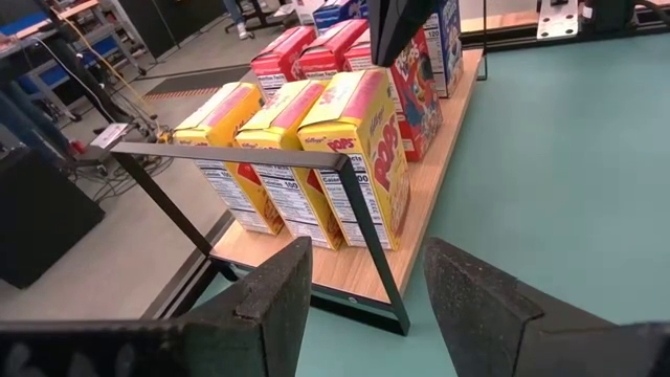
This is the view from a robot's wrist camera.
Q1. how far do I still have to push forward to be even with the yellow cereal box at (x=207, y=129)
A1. Approximately 15.6 centimeters.

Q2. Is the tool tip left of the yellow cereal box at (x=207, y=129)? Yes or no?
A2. no

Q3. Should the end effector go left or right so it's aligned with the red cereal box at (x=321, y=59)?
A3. It's left for the red cereal box at (x=321, y=59).

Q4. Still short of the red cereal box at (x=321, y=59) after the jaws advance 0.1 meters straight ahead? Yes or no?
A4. yes

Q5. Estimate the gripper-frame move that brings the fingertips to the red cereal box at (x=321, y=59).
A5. It's 2.5 centimeters to the left, 6.3 centimeters up and 22.6 centimeters forward in the gripper's frame.

